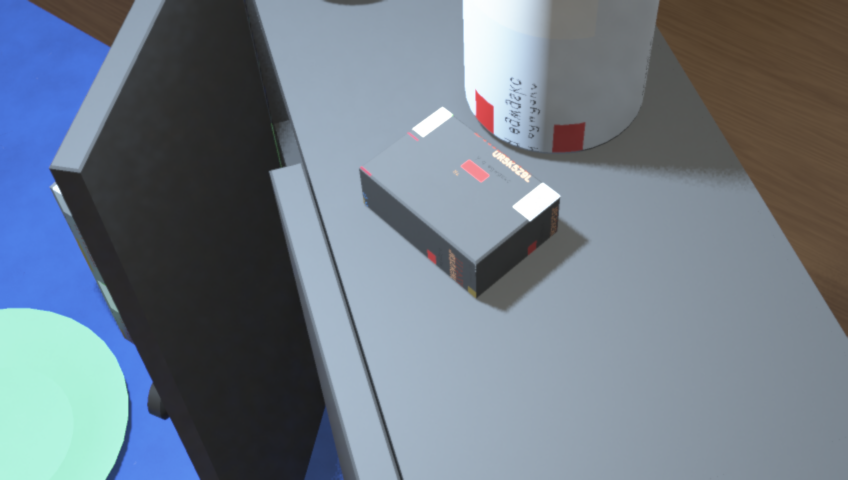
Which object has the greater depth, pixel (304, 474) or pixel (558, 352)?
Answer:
pixel (304, 474)
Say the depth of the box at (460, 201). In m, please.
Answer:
0.417 m
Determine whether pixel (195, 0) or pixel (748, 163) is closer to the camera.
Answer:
pixel (195, 0)
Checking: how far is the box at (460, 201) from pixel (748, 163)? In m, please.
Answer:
1.784 m
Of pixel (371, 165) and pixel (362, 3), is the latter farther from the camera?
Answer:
yep
